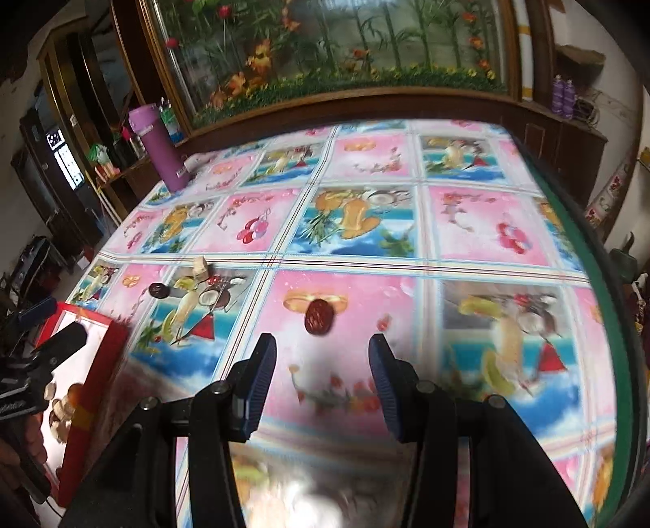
If you stretched a string from the point at (245, 349) straight to the table near (467, 228), how long would it be?
Answer:
235 mm.
Quick sanity check: the point at (243, 113) more than 1900 mm out from the camera? Write 1 for yes and 0 for no.
Answer:
0
When you look at this picture and think about how far things are from the camera, which would you say is nearer, the point at (496, 167) or the table near (467, 228)?
Answer:
The table near (467, 228).
Check whether the distance from the camera to the point at (243, 262) is below 480 mm. Write 1 for yes and 0 for no.
Answer:
1
Is the point at (513, 249) more remote from the camera than the point at (205, 231)? Write 1 for yes and 0 for no.
Answer:
0
How far is the point at (496, 167) located from the point at (205, 231)?
Answer:
430 mm.
Tell me the distance between the camera and the point at (391, 380).
Answer:
81 mm.
